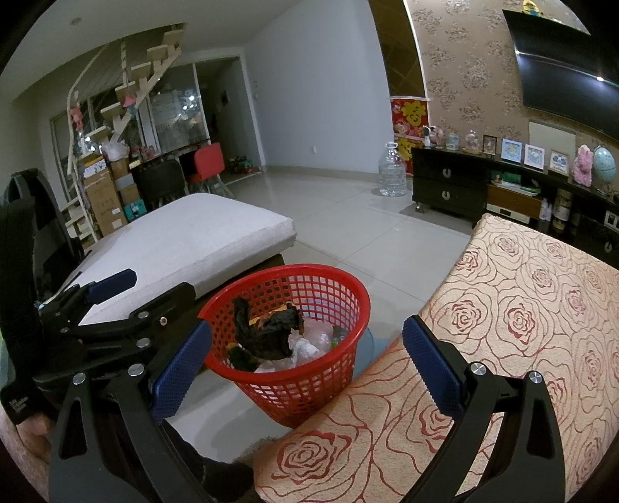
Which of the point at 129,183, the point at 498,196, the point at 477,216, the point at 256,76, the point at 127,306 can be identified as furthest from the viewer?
the point at 256,76

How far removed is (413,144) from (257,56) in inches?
104.49

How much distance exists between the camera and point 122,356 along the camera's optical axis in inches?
3.16

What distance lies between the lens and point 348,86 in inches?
71.78

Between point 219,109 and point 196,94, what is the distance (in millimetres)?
1350

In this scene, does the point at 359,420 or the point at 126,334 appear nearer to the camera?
the point at 126,334

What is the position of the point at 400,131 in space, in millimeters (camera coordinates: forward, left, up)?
(1661, -764, 1011)

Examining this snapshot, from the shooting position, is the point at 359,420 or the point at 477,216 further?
the point at 477,216

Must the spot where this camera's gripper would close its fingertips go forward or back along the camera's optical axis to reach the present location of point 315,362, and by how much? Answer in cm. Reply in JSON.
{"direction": "forward", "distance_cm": 5.6}

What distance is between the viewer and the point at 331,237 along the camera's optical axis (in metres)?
1.39

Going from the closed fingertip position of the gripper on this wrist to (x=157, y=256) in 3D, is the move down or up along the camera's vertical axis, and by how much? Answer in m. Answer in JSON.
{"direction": "up", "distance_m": 0.033}

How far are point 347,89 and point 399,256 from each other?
5.749 ft

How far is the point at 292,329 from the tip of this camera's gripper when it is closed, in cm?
14.7

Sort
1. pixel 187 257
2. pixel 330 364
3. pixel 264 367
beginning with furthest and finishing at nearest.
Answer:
pixel 187 257, pixel 264 367, pixel 330 364

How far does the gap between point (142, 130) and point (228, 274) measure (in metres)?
3.25

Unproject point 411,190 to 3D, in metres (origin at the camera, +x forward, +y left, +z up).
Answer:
(1.821, -0.875, 0.544)

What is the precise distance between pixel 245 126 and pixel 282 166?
1.09 metres

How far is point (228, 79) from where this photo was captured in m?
3.21

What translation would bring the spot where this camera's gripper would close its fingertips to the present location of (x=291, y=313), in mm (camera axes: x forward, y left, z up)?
(135, 19, -30)

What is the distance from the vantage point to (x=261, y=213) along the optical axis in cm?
66.0

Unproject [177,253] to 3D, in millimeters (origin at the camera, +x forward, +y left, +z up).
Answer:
(536, 324, 4)

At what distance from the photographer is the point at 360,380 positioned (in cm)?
23.7

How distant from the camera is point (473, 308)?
0.923 ft

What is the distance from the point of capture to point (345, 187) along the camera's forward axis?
2.18 metres

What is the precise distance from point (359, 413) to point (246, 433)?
49.1 centimetres

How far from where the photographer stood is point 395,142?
175.3 centimetres
